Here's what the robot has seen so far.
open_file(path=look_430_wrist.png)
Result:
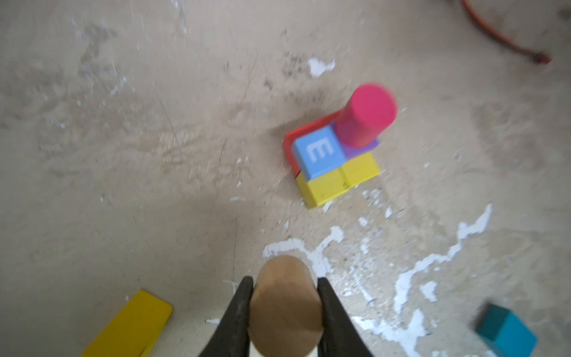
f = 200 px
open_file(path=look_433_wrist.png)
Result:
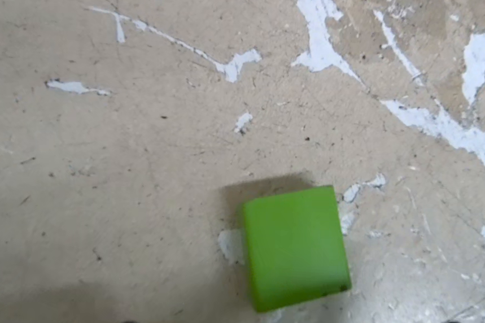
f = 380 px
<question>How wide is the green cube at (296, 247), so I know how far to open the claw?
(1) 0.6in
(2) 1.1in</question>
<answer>(2) 1.1in</answer>
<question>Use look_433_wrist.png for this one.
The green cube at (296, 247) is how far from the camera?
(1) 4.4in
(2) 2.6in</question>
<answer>(1) 4.4in</answer>
